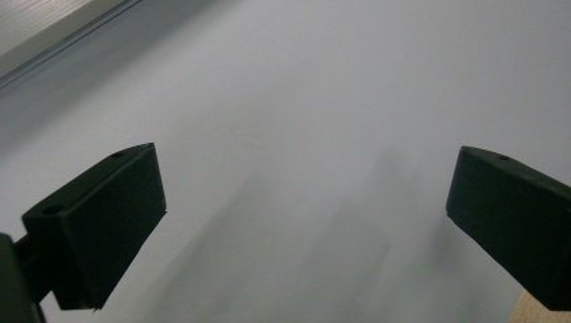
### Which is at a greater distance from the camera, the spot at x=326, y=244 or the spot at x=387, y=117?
The spot at x=387, y=117, I'd say.

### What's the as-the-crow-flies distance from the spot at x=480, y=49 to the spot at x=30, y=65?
They're about 24.8 cm apart.

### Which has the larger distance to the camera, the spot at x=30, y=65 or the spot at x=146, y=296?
I'd go with the spot at x=30, y=65.

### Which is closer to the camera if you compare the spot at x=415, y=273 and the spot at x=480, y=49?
The spot at x=415, y=273, I think.

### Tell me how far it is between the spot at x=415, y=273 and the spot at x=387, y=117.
Around 7.2 cm, point to point.

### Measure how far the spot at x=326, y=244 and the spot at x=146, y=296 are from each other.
Roughly 7.2 cm.

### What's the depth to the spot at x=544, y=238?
6.1 cm or so.

